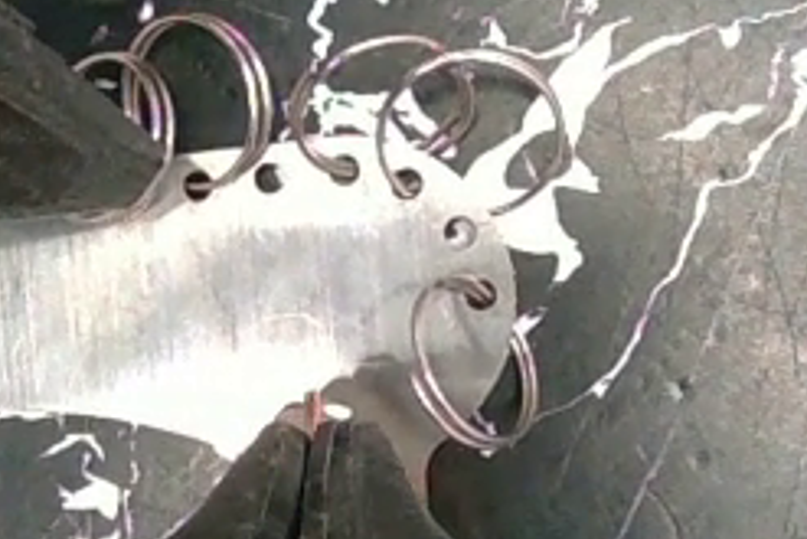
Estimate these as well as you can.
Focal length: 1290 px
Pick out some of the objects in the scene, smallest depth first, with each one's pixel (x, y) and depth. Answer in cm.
1. small metal ring: [475, 432], 17.0 cm
2. small metal ring: [253, 70], 17.4 cm

